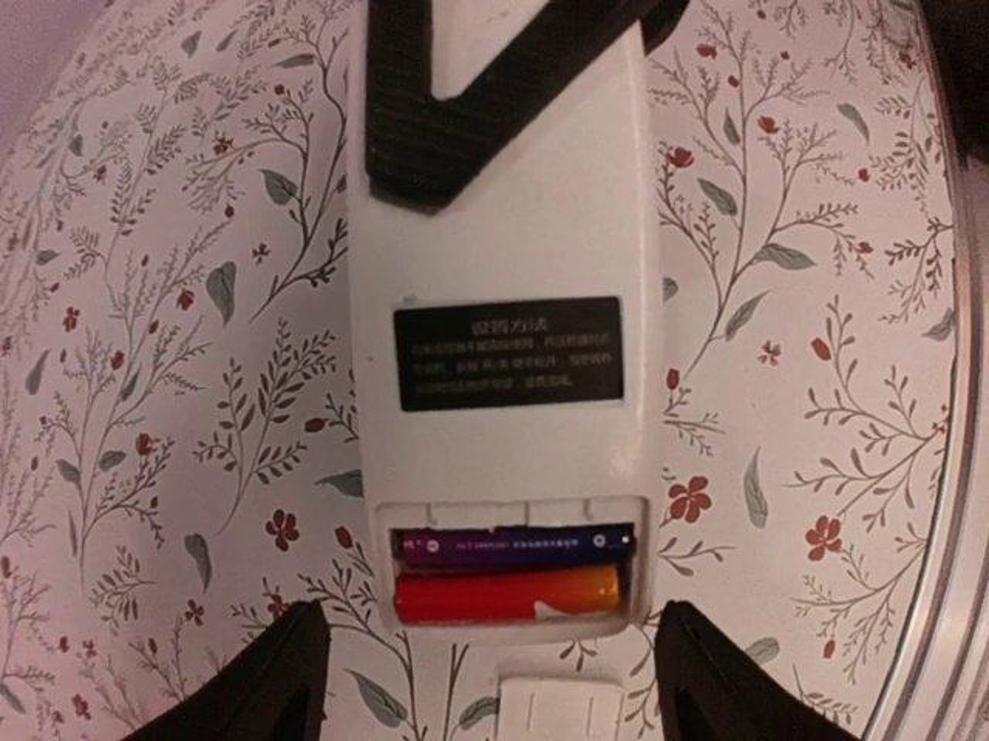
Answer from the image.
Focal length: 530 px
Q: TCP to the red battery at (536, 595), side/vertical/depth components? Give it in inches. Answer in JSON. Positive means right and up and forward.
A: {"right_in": 0.3, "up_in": 0.4, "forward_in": 0.1}
